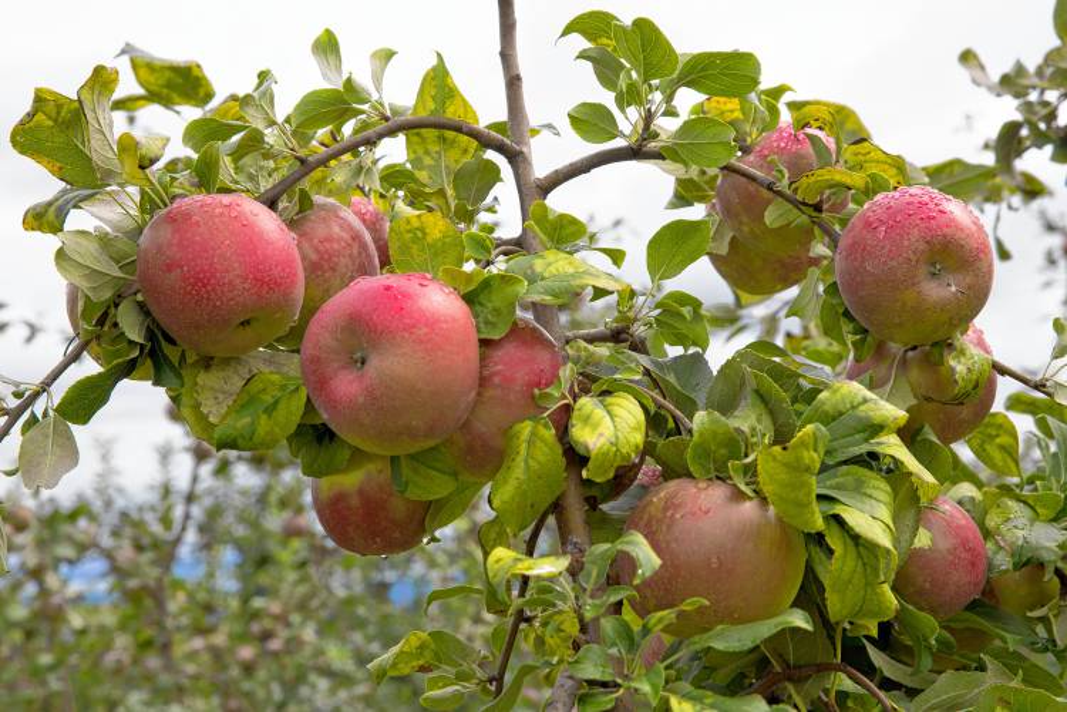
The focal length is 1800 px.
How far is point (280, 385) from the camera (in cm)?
84.2
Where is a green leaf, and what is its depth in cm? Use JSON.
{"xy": [434, 143], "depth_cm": 94.6}
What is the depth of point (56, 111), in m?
0.84
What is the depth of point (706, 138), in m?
0.89
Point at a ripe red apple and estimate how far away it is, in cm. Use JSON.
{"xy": [714, 554], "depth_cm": 79.8}
